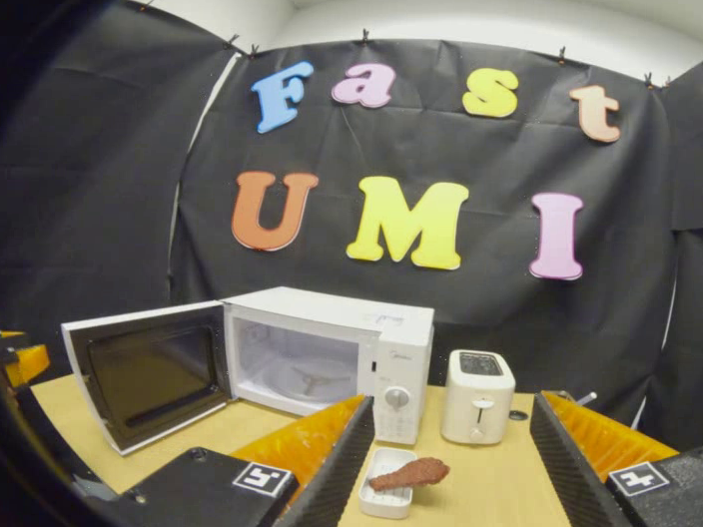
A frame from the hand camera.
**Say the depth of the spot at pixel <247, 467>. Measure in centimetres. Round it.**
The camera is 8 centimetres from the spot at pixel <247, 467>.

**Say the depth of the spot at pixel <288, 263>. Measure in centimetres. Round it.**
The camera is 107 centimetres from the spot at pixel <288, 263>.

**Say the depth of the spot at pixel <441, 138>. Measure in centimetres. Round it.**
The camera is 99 centimetres from the spot at pixel <441, 138>.

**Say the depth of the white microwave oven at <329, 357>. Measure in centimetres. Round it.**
The camera is 83 centimetres from the white microwave oven at <329, 357>.

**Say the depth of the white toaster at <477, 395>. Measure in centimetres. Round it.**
The camera is 51 centimetres from the white toaster at <477, 395>.

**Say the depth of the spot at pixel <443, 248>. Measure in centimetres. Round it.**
The camera is 96 centimetres from the spot at pixel <443, 248>.

